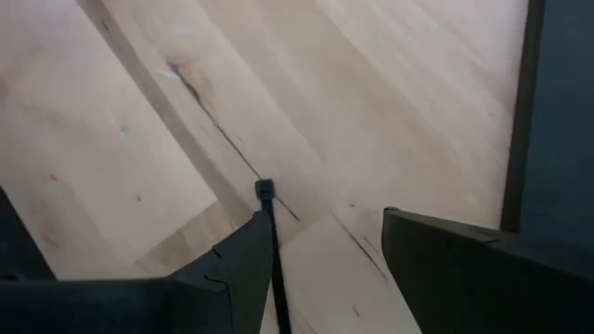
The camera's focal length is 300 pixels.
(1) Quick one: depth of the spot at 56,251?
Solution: 11.9 cm
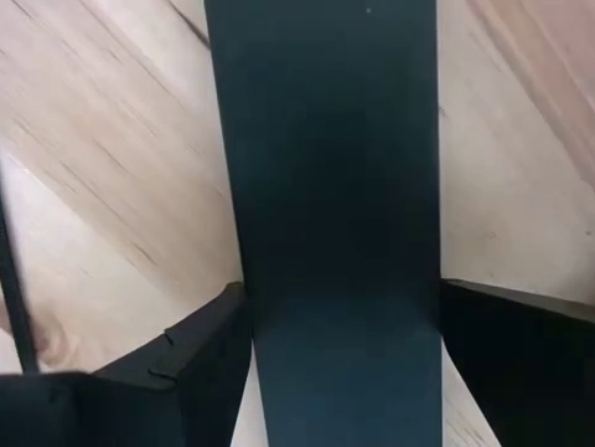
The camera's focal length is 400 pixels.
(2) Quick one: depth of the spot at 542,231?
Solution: 10.6 cm
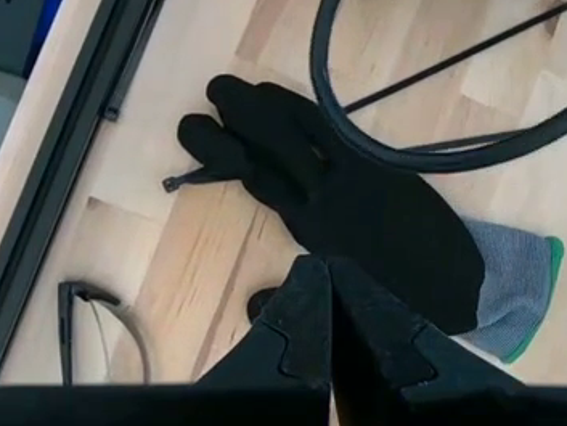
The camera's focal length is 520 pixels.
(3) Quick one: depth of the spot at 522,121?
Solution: 32.2 cm
